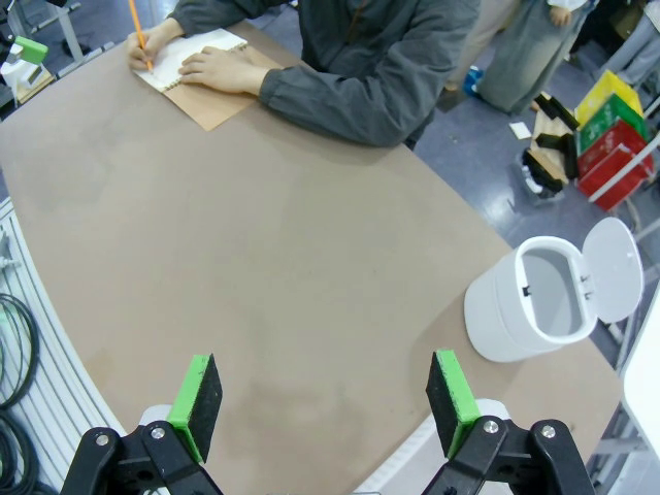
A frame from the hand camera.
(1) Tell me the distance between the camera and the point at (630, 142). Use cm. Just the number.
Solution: 149.9
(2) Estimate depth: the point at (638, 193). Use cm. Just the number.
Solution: 206.8
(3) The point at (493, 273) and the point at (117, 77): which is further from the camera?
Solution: point at (117, 77)
